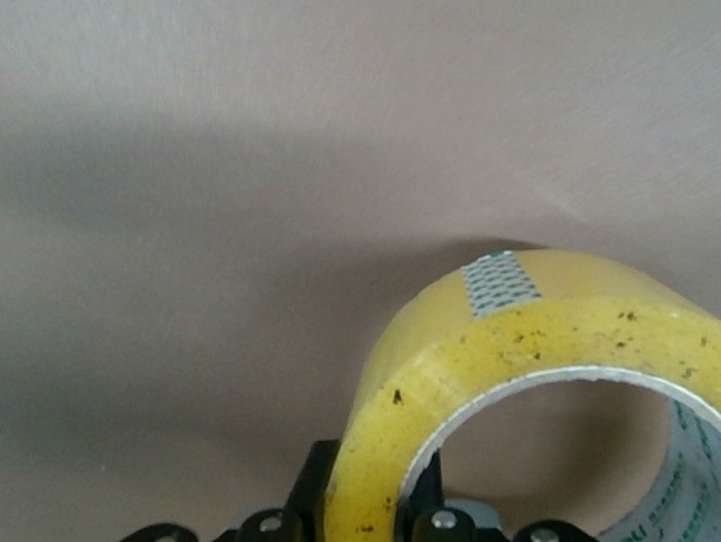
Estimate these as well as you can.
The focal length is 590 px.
What's the range from the camera to the spot at pixel (167,374)? Roughly is fine. Don't use digits.
Twenty-two centimetres
What's the range from the camera to the tape at pixel (594,346)? Roughly is fine. Don't use digits.
Twelve centimetres
What's the range from the camera to the spot at pixel (351,354)? Roughly is fine. Don't use digits.
Twenty centimetres
What's the range from the camera to the spot at pixel (352,225)? Roughly is fine. Don't use digits.
Twenty centimetres
What's the range from the camera to the spot at pixel (606,300)? Roughly is fine. Don't use digits.
Eleven centimetres
What's the range from the camera to the spot at pixel (208,427)? Roughly is fine. Don't use digits.
Twenty-two centimetres
So how far away from us is the spot at pixel (620,493) in this picture? Roughly is fine. Don't use digits.
Twenty centimetres
Depth estimate for the spot at pixel (16,385), please. Roughly is fine. Don't use digits.
Twenty-three centimetres
